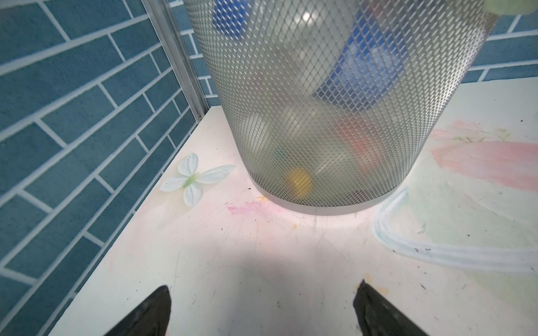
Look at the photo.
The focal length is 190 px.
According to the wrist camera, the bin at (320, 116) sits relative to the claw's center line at 70 millimeters up.
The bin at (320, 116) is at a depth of 119 millimeters.
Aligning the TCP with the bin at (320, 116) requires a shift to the right.
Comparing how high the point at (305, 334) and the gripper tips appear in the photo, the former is lower.
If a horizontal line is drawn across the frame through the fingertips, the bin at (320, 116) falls above it.
